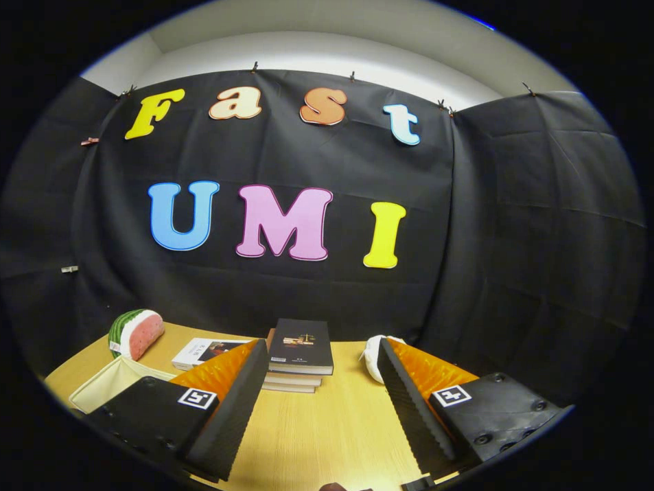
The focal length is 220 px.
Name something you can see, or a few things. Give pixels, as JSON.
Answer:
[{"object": "cream storage box", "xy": [110, 386]}, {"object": "light wooden table", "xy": [326, 438]}, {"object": "white shoe", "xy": [373, 357]}, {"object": "watermelon-slice toy", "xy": [136, 333]}]

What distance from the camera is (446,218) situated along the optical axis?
3.351ft

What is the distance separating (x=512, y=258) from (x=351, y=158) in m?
0.88

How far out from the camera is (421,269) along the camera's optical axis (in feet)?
3.32

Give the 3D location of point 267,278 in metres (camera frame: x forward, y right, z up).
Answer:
(0.879, -0.238, -0.151)

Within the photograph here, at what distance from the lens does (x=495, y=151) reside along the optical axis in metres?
0.83

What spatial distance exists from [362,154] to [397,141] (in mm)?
216

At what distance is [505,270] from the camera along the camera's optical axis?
77.3 centimetres

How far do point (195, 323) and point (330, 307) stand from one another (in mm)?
619

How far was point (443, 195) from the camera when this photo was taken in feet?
3.31

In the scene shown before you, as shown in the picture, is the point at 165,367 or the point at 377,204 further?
the point at 377,204

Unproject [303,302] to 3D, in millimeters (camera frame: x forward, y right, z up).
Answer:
(912, -98, -273)

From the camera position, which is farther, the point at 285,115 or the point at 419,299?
the point at 419,299

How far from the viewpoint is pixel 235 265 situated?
2.793 ft

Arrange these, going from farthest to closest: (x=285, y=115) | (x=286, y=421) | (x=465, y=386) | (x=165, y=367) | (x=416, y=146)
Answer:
(x=416, y=146) → (x=285, y=115) → (x=165, y=367) → (x=286, y=421) → (x=465, y=386)

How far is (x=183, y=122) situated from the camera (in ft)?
2.45

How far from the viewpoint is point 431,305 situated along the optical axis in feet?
3.49

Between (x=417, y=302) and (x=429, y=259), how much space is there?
0.820ft
